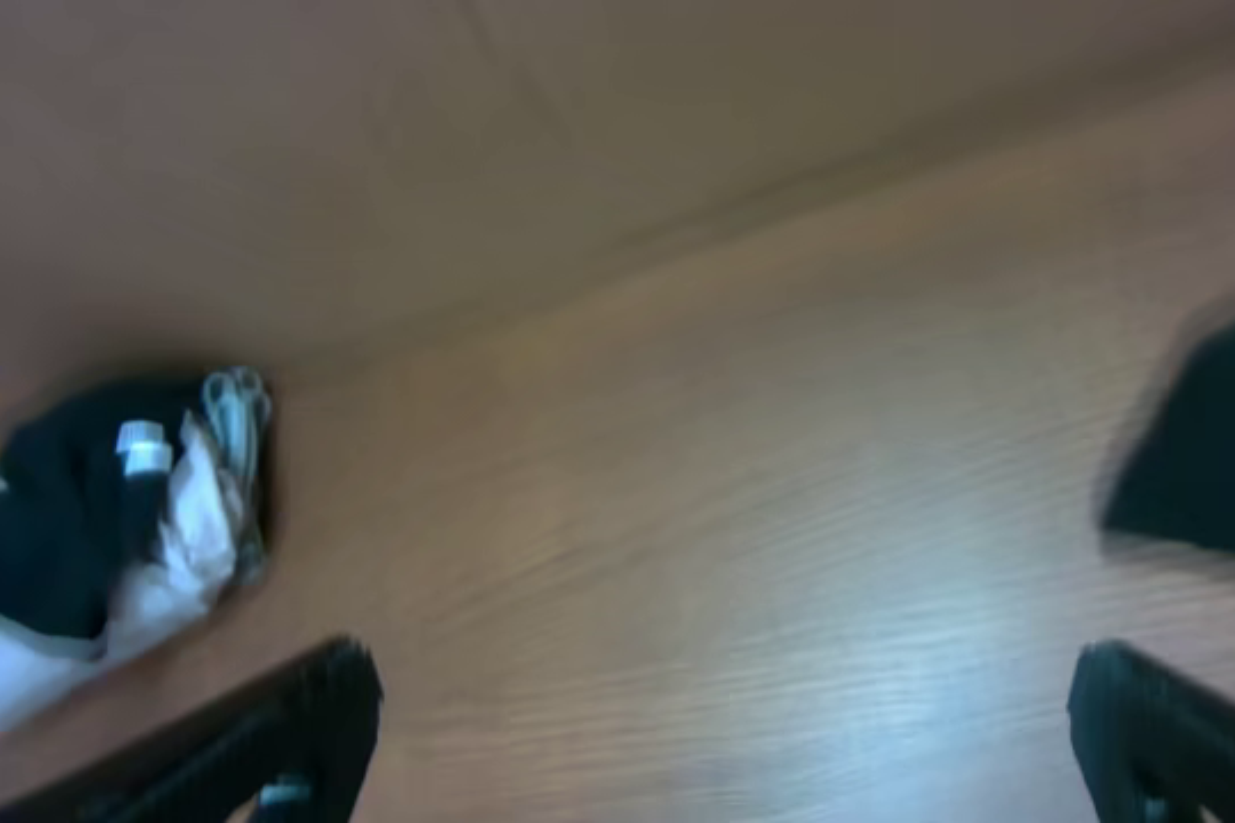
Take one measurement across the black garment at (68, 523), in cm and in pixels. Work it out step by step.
Actual size ≈ 21.9 cm
Edge pixels: (34, 629), (114, 386)
Apparent size = √((114 - 34)² + (629 - 386)²) = 256 px
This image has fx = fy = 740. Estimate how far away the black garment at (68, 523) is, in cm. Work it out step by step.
Distance = focal length × actual size / apparent size = 740 × 21.9 / 256 = 63.3 cm
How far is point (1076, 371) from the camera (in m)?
0.527
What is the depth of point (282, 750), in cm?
7.5
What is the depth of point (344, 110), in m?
0.501
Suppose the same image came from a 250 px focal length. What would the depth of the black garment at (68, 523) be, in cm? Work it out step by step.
Distance = focal length × actual size / apparent size = 250 × 21.9 / 256 = 21.4 cm
